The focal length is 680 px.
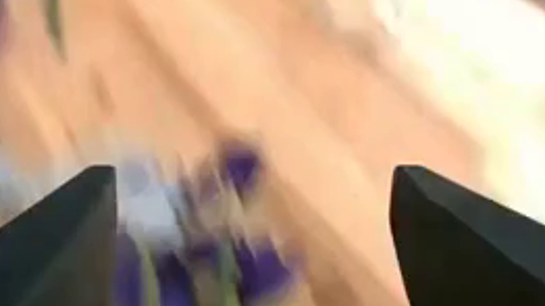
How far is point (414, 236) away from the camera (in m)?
0.102

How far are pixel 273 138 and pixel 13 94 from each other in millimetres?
153

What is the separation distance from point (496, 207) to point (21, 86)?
34.2 cm

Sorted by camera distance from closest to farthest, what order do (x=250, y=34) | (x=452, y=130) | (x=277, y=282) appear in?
1. (x=277, y=282)
2. (x=452, y=130)
3. (x=250, y=34)

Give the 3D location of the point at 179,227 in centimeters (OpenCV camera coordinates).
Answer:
(-3.9, 3.1, 28.5)

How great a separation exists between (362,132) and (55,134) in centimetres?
16.6

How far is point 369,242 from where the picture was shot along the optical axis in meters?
0.325

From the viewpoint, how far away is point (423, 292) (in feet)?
0.327

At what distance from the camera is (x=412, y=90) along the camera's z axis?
0.383 m

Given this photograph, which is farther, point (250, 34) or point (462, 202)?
point (250, 34)

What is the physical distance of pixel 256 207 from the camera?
335mm

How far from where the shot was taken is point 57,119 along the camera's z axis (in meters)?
0.369

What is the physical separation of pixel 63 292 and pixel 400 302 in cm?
24.9

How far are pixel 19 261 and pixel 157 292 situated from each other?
0.680 feet

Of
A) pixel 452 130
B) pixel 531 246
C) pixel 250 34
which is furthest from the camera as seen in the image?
pixel 250 34

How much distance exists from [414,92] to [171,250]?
0.173 metres

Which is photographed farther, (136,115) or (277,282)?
(136,115)

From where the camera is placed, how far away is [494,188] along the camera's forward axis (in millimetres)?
344

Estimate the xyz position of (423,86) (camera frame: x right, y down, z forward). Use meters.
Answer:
(0.083, -0.038, 0.384)

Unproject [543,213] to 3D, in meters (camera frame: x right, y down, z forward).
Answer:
(0.127, 0.027, 0.336)

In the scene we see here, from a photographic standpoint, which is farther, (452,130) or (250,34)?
(250,34)

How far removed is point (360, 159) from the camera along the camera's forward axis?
1.162 ft

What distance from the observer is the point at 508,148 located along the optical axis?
1.176 ft
